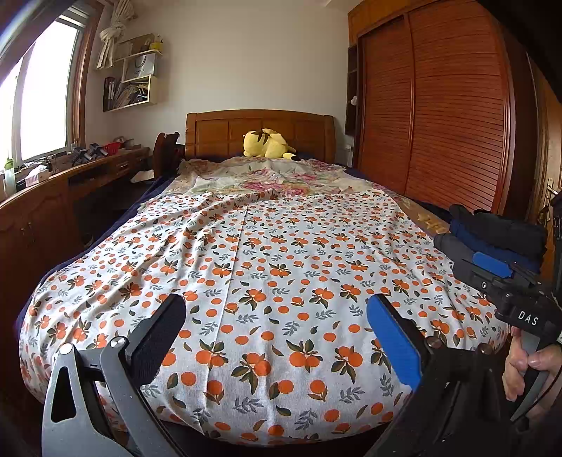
Let me know how far beyond the point at (448, 255) the point at (370, 138) sits along the viewing direction.
A. 587 mm
B. 363 mm
C. 951 mm
D. 224 mm
C

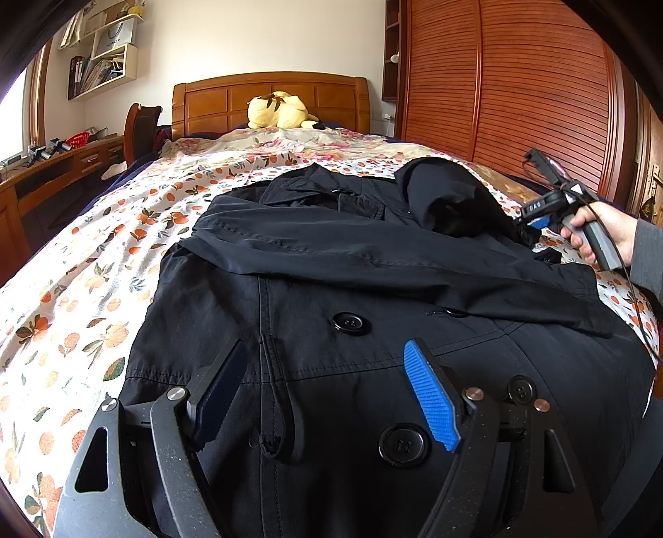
Let me know how far beyond the point at (514, 171) the point at (249, 69) sits along the viewing direction.
A. 546 mm
B. 1019 mm
A

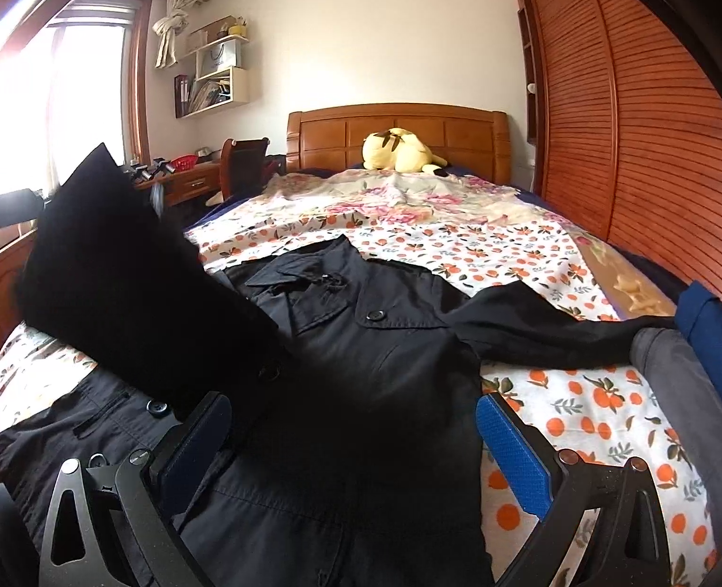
Let me know how far beyond the point at (492, 354) the point at (199, 170) sits along the viewing direction.
A. 879 mm
B. 1271 mm
C. 1837 mm
B

